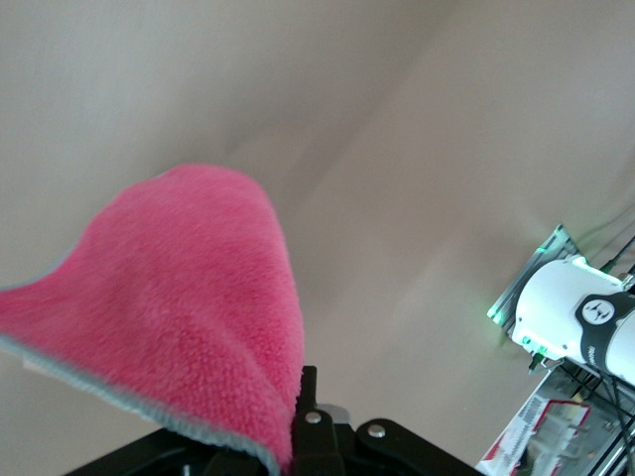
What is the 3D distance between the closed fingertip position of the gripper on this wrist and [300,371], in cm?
3.0

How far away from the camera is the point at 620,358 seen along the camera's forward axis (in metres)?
0.51

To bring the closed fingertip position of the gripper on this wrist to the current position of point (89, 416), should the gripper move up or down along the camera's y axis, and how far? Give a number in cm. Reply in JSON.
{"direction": "down", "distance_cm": 12.8}

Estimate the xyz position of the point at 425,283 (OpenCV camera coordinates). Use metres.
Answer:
(0.150, 0.059, 0.551)

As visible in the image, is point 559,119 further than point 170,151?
Yes

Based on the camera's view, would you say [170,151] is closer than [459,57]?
Yes

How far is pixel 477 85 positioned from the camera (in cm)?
48.5

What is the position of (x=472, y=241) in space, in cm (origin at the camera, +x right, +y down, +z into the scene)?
(22.4, -0.1, 56.4)

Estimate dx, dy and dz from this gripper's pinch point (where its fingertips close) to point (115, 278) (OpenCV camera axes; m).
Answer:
(-0.078, -0.047, 0.000)

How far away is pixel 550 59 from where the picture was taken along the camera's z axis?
518mm

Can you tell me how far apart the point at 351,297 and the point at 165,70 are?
1.092 feet

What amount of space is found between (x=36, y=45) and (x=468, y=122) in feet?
1.51

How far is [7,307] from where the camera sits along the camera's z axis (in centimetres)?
15.4

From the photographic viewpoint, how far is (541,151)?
56.3cm

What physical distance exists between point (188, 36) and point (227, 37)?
0.117 ft

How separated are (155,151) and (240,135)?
0.08m

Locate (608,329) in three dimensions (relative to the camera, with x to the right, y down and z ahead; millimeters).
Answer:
(394, 120, 521)

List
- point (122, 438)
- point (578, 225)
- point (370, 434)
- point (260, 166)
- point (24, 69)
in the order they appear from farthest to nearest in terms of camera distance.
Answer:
point (578, 225) > point (122, 438) > point (260, 166) > point (24, 69) > point (370, 434)

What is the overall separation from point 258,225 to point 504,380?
2.236ft

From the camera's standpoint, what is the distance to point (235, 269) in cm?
16.4

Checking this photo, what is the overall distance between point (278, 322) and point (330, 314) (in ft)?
1.20

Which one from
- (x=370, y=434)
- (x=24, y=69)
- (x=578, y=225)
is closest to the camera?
(x=370, y=434)

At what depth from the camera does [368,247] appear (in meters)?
0.49

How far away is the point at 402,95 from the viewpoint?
0.45 meters

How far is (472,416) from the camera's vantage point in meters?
0.69

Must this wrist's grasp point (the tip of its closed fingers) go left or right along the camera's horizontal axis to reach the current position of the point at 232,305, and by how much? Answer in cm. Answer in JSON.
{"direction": "left", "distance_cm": 2.3}

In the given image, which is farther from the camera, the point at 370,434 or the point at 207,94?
the point at 207,94
